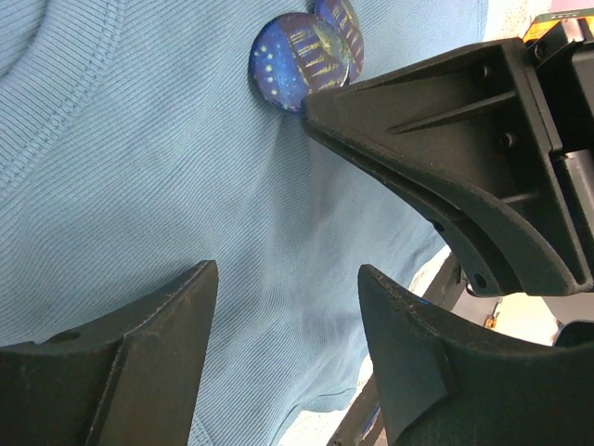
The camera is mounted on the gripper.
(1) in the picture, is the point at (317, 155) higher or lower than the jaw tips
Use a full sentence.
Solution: In the picture, the point at (317, 155) appears higher than the jaw tips.
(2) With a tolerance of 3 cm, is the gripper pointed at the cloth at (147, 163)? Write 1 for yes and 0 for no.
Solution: 0
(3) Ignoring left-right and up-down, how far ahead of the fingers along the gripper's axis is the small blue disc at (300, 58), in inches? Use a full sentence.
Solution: In the gripper's forward direction, the gap from the tips to the small blue disc at (300, 58) measures 2.8 in.
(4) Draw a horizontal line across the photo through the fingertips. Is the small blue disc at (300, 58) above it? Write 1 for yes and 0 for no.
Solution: 1.
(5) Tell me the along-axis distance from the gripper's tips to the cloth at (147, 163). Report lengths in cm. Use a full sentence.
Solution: For the fingertips to be even with the cloth at (147, 163), the arm must advance 2.0 cm.
